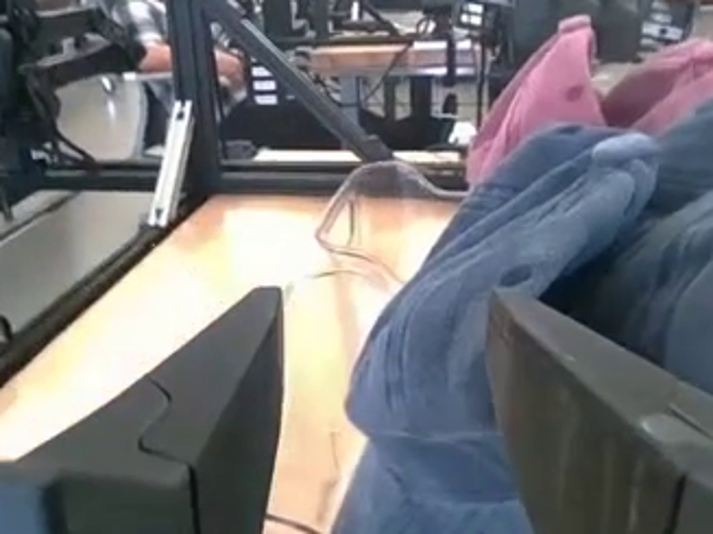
### how far sideways is the grey-blue hats located at x=705, y=264 from the tool tip
[cm] No need to be exact.
Right by 8 cm

